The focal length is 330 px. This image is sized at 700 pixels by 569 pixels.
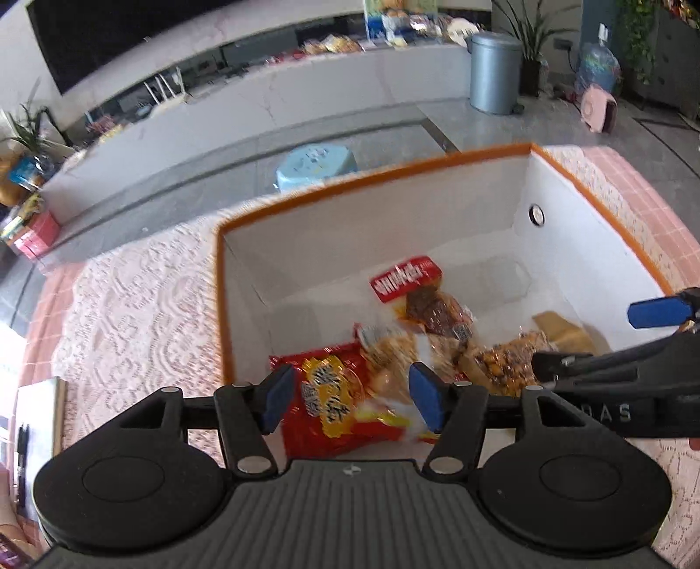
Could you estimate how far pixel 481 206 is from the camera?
293mm

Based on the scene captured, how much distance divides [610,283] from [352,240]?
227 mm

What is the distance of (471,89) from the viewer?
1.294m

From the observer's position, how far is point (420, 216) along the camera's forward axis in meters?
0.284

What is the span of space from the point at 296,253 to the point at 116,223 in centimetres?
144.9

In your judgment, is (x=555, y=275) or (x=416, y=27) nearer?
(x=555, y=275)

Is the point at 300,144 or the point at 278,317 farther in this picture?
the point at 300,144

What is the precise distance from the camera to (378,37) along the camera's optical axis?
49.52 inches

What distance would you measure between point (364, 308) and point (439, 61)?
1.490 m

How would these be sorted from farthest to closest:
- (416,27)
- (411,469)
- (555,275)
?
(416,27) → (555,275) → (411,469)

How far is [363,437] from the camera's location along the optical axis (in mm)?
203

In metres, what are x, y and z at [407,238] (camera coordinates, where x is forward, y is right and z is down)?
(0.303, 0.053, -0.051)

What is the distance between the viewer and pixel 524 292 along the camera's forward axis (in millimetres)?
285

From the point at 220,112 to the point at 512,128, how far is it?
4.338 ft

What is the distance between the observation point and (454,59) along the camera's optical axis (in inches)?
47.54

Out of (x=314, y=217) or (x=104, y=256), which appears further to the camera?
(x=104, y=256)

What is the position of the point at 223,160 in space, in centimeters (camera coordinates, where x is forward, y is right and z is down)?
(131.3, -58.0, -59.5)

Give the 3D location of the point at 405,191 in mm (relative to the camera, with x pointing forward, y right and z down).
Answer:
(258, 45, -83)

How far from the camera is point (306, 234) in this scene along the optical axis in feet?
0.864

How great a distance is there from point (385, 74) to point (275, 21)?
60.6cm

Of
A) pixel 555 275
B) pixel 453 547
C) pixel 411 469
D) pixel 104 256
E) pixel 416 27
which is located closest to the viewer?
pixel 453 547

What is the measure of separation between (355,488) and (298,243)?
0.232m

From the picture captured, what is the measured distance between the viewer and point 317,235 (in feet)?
0.879
